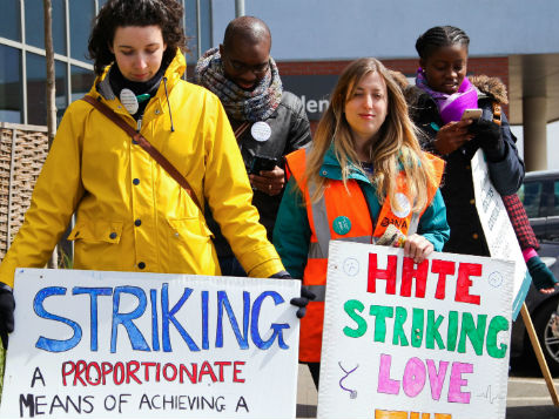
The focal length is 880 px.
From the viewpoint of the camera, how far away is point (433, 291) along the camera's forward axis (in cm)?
336

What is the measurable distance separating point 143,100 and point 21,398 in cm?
113

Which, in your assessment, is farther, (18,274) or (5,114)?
(5,114)

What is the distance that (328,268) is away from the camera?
10.7ft

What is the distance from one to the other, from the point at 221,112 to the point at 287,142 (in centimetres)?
74

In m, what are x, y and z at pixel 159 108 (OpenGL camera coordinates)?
(-0.44, 0.37, -3.17)

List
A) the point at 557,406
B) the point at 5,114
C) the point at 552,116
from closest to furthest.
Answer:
the point at 557,406
the point at 5,114
the point at 552,116

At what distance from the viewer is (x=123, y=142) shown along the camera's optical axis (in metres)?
3.13

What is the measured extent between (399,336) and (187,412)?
33.3 inches

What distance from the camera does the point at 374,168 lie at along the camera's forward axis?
11.7ft

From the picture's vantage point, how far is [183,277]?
3108 millimetres

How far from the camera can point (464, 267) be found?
338 cm

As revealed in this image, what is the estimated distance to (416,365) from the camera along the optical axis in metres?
3.29

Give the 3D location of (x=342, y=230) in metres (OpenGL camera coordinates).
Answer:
(0.25, -0.08, -3.47)

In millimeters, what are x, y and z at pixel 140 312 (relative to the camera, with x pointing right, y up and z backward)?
(-492, -366, -3102)

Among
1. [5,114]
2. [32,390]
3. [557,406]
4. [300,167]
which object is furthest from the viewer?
[5,114]

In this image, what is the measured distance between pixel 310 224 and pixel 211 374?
29.8 inches

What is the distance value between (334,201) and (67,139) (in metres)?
1.05

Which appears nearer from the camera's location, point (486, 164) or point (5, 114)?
point (486, 164)

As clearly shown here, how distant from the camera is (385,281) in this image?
3.33m

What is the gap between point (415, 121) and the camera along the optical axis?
407 cm

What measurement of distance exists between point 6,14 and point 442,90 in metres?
8.12

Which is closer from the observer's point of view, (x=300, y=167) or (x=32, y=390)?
(x=32, y=390)
